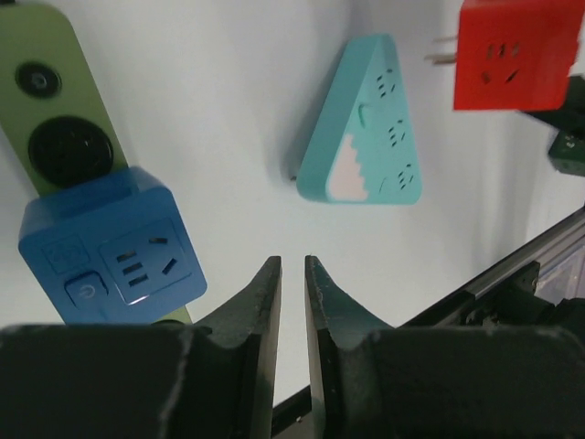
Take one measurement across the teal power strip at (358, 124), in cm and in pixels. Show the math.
Actual size ~ 12.5 cm
Endpoints: (358, 38), (358, 203)
Size in the image = 203 - 38 = 165 px
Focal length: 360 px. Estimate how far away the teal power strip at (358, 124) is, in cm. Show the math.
Distance = focal length * actual size / size in the image = 360 * 12.5 / 165 = 27.3 cm
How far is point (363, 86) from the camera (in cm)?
25.5
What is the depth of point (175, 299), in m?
0.168
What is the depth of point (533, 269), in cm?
58.3
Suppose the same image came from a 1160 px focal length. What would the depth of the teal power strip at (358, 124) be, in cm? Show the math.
Distance = focal length * actual size / size in the image = 1160 * 12.5 / 165 = 87.9 cm
